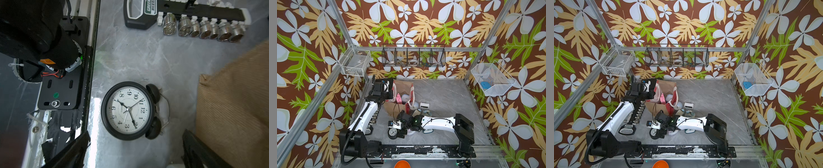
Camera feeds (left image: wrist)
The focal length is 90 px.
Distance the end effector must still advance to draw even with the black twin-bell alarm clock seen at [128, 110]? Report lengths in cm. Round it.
6 cm more.
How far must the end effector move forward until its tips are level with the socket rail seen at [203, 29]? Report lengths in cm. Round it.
19 cm.
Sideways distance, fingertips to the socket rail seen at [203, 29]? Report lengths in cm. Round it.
Probably 16 cm to the right.
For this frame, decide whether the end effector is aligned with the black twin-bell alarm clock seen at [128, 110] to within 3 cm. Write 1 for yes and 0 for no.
1
